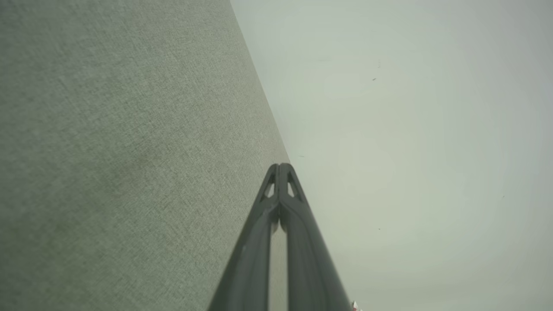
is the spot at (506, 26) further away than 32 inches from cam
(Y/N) N
